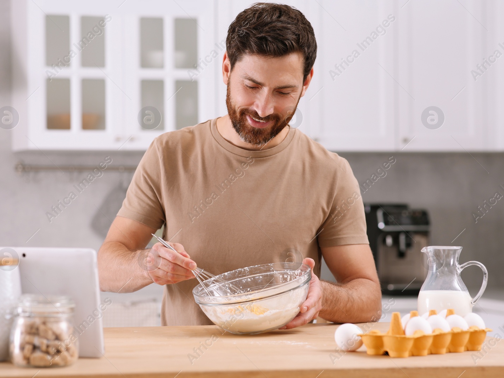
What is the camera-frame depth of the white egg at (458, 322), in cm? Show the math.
Edge pixels: (446, 320), (467, 323)
Actual span across the view ≈ 4.1 cm
Span in the image = sqrt((467 - 446)^2 + (323 - 320)^2) = 21 px
Focal length ≈ 1280 px
Distance = focal length * actual span / span in the image = 1280 * 4.1 / 21 = 249.9 cm
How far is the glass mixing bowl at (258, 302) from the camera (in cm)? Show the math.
Edge pixels: (195, 302), (311, 278)
Actual span across the view ≈ 23.2 cm
Span in the image = sqrt((311 - 195)^2 + (302 - 278)^2) = 118 px
Distance = focal length * actual span / span in the image = 1280 * 23.2 / 118 = 251.7 cm
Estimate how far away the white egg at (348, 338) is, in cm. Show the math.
Edge pixels: (334, 333), (363, 333)
Actual span across the view ≈ 5.3 cm
Span in the image = 363 - 334 = 29 px
Distance = focal length * actual span / span in the image = 1280 * 5.3 / 29 = 233.9 cm
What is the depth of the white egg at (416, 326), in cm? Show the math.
Edge pixels: (404, 329), (432, 329)
Actual span across the view ≈ 5.1 cm
Span in the image = 432 - 404 = 28 px
Distance = focal length * actual span / span in the image = 1280 * 5.1 / 28 = 233.1 cm
